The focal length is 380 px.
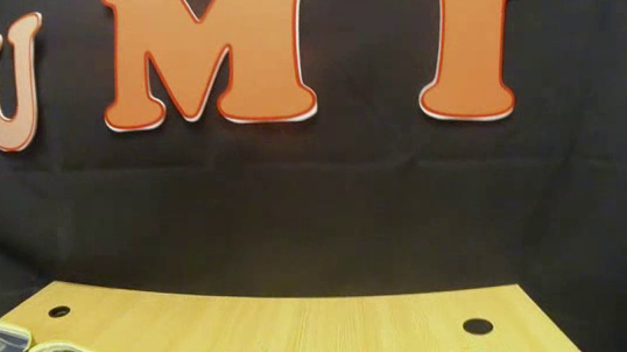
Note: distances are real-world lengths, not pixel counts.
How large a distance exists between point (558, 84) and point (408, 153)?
30.6 cm

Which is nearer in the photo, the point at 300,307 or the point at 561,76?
the point at 561,76

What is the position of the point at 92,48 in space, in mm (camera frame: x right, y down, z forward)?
(-395, -259, 540)

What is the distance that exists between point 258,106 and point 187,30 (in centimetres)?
18.6

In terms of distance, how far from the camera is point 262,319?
622mm

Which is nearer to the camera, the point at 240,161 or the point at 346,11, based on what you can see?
the point at 346,11

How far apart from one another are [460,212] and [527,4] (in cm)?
43.4

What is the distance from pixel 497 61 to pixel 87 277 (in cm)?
94.2

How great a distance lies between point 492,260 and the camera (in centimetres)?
62.8

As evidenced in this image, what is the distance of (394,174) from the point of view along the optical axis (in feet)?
1.92

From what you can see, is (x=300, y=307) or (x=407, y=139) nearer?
(x=407, y=139)

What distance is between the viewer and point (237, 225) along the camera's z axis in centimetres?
63.6

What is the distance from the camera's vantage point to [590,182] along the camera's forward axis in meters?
0.57

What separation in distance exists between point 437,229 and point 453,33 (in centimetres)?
37.4

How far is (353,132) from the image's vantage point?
22.38 inches

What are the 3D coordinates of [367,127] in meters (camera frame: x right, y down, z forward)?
(0.082, -0.085, 0.564)

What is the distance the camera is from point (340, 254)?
641 mm

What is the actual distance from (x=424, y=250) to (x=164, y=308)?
52.8 centimetres

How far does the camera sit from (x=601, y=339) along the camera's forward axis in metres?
0.54

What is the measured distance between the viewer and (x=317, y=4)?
51.3 centimetres

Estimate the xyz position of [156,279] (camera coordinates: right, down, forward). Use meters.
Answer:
(-0.327, 0.232, 0.692)
